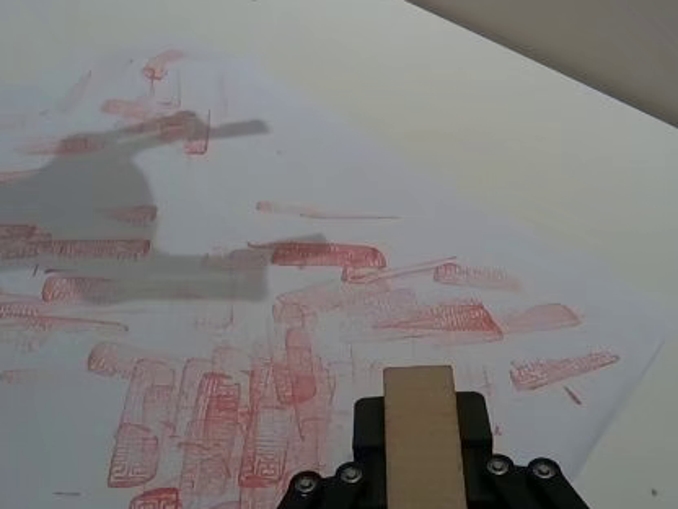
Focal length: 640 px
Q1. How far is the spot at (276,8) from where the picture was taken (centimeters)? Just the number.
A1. 39.6

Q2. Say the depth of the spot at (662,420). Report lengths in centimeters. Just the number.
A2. 19.8

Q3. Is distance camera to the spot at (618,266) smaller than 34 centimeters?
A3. Yes

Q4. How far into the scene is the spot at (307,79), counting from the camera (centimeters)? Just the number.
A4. 33.5

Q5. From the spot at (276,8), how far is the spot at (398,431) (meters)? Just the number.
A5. 0.320

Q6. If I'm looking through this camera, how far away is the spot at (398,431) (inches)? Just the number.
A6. 5.7

